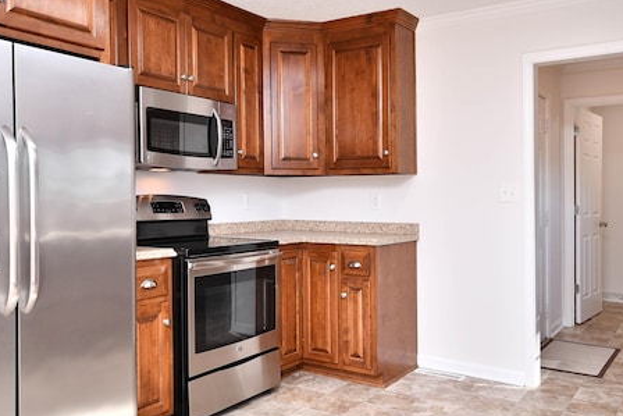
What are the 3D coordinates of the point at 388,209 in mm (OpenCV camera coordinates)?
(547, 10, 4073)

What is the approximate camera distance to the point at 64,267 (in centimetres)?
217

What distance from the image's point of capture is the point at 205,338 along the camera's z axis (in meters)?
2.99

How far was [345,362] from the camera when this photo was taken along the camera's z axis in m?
3.64

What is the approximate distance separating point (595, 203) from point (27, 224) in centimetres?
525

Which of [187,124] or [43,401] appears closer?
[43,401]

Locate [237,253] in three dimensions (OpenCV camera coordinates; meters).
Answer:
(-0.40, 0.25, 3.15)

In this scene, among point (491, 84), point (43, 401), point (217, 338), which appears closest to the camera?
point (43, 401)

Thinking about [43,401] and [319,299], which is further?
[319,299]

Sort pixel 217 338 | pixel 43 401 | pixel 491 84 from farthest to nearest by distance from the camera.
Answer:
pixel 491 84, pixel 217 338, pixel 43 401

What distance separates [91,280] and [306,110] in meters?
2.10

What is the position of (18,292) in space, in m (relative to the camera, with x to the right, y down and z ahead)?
(-1.00, 0.29, 2.03)

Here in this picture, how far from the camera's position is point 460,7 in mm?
3578

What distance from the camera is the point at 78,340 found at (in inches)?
87.9

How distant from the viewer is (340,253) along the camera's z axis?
3624 millimetres

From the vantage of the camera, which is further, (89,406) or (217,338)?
(217,338)

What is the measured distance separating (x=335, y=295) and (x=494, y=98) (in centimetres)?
160

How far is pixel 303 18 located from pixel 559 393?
2839 millimetres

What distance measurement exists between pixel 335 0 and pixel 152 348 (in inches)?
87.2

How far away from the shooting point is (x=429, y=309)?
12.9ft

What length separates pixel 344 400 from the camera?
333cm

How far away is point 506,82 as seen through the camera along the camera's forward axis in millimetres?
3557

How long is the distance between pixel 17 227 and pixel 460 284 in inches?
106
